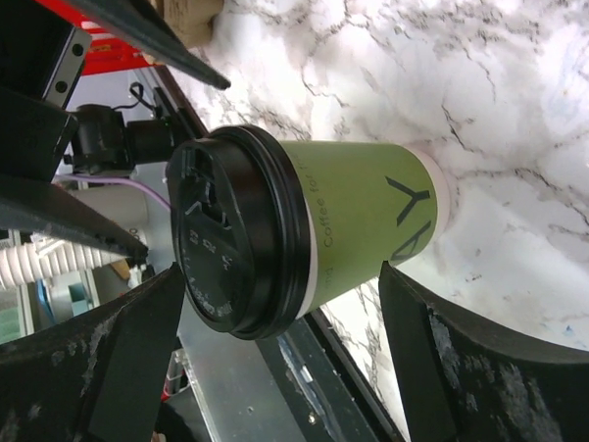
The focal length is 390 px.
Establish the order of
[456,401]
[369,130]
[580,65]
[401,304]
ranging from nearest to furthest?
[456,401]
[401,304]
[580,65]
[369,130]

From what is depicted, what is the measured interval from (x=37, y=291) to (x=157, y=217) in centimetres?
182.2

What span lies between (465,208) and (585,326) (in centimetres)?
7.1

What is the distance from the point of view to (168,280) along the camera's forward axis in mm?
129

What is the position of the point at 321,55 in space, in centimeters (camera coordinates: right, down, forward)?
(1.9, -11.3, 26.3)

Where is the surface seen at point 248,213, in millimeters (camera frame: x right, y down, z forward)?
(-15, -3, 128)

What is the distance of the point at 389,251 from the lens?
0.566ft

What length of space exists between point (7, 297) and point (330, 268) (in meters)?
2.624

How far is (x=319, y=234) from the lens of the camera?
0.455ft

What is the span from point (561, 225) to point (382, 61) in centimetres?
12.8

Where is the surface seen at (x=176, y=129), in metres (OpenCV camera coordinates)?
(-0.165, -0.128, 0.542)

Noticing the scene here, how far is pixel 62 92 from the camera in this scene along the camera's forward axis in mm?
191

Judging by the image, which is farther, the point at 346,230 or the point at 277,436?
the point at 277,436

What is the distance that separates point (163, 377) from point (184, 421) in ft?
3.258

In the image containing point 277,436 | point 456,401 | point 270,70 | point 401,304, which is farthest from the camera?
point 277,436

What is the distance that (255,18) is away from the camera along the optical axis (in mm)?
327

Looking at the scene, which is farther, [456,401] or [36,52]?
[36,52]

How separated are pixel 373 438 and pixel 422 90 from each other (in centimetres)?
26.2

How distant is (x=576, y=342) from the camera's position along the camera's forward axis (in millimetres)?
160

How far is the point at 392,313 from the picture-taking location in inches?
5.06

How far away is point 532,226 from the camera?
6.57 inches

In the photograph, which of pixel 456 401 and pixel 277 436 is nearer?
pixel 456 401

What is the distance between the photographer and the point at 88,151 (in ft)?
1.579
